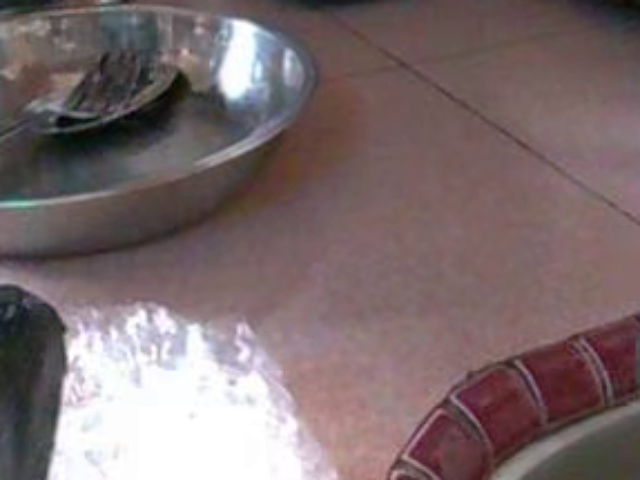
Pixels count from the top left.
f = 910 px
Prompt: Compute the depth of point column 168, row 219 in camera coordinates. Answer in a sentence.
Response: Seen from the camera, point column 168, row 219 lies at a depth of 260 mm.

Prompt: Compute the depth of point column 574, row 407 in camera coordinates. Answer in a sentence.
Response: Seen from the camera, point column 574, row 407 lies at a depth of 209 mm.

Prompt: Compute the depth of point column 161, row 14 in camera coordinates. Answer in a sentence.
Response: Seen from the camera, point column 161, row 14 lies at a depth of 329 mm.

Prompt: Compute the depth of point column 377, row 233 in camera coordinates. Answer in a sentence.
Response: Seen from the camera, point column 377, row 233 lies at a depth of 267 mm.

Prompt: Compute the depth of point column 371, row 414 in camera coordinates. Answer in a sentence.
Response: Seen from the camera, point column 371, row 414 lies at a depth of 202 mm.

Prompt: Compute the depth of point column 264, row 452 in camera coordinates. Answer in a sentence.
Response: Seen from the camera, point column 264, row 452 lies at a depth of 155 mm.

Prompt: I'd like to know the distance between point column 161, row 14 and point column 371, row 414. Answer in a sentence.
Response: In the real scene, point column 161, row 14 and point column 371, row 414 are separated by 190 mm, point to point.

